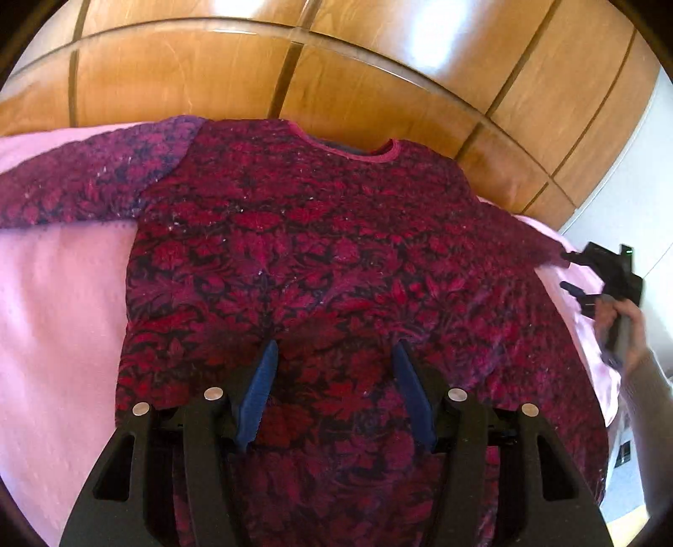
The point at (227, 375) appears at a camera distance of 10.2 cm.
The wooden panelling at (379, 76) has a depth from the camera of 30.8 cm.
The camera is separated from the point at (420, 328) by 15.0 cm.
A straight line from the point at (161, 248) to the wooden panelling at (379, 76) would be 38.5 cm long.
